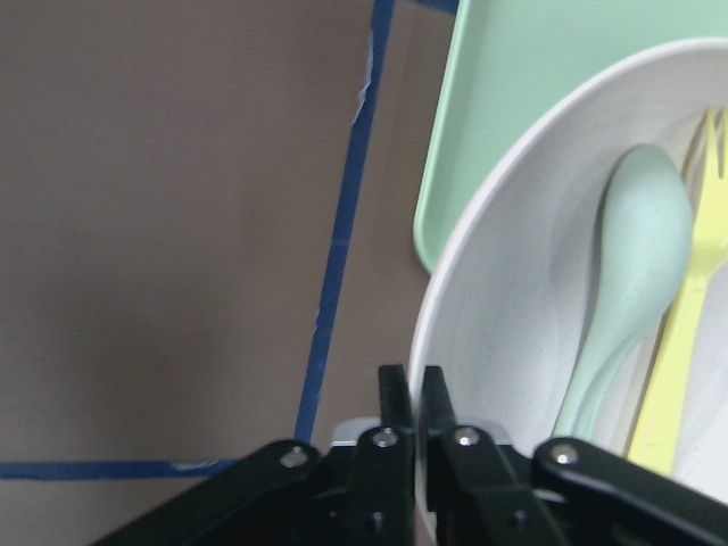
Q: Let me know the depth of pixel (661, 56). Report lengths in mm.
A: Pixel (661, 56) sits about 146 mm away.
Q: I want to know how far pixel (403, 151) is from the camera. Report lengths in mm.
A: I'd say 268 mm.
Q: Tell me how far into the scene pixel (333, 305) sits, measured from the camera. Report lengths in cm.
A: About 27.7 cm.
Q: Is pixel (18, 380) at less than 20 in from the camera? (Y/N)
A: Y
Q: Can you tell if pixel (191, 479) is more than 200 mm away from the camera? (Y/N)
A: Y
